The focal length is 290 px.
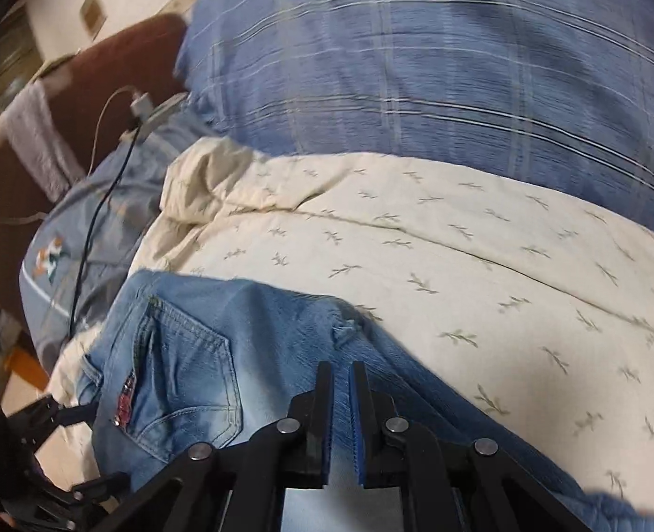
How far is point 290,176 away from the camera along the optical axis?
372 mm

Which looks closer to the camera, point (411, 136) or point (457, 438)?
point (457, 438)

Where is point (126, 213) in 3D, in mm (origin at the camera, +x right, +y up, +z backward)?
(-306, 86, -356)

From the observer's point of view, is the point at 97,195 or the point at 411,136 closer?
the point at 411,136

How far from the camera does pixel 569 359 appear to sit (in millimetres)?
135

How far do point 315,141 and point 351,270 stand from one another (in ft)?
0.755

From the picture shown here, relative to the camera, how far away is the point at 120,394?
17.0 cm

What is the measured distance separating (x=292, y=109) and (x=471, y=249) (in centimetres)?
31.6

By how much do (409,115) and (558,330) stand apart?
271 mm

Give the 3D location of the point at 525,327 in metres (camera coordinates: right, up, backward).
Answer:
(0.140, -0.041, -0.164)

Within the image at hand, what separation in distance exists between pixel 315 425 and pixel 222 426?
0.111 metres

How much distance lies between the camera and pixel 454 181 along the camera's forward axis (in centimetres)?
28.0

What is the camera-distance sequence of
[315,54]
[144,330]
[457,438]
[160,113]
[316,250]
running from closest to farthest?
[457,438], [144,330], [316,250], [315,54], [160,113]

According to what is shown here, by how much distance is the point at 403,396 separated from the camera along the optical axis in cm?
13.5

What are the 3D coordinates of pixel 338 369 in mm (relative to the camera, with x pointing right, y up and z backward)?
(6, -58, -155)

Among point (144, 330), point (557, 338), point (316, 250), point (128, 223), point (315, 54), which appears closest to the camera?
point (557, 338)

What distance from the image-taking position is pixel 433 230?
246 mm

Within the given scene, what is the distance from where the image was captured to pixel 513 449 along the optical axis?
101 mm

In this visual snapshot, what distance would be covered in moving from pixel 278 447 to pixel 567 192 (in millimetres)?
340

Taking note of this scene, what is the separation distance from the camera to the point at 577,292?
0.529 ft

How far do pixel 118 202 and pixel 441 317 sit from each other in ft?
1.544

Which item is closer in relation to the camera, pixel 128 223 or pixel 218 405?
pixel 218 405

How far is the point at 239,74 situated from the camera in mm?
389
